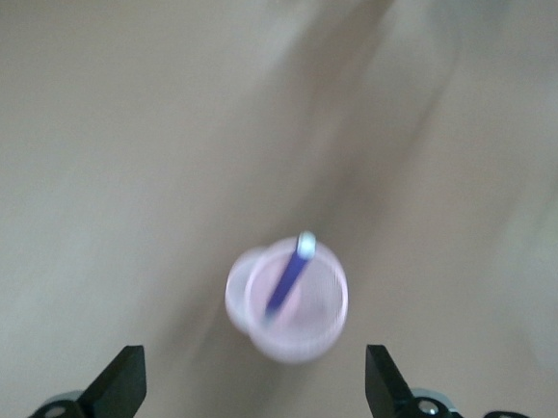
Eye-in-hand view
the holder near 319,314 distance from the purple pen near 287,279 - 9 cm
depth excess of point 502,150 over the purple pen near 287,279 - 20 cm
range delta point 530,364 minus point 226,54 - 7 cm
more distant of the holder near 319,314 / point 457,119 - point 457,119
measured distance point 360,150 to point 226,54 - 19 cm
point 360,150 z distance from camera - 45 cm
d(point 530,364, point 457,119) - 34 cm
point 235,404 camera distance - 37 cm
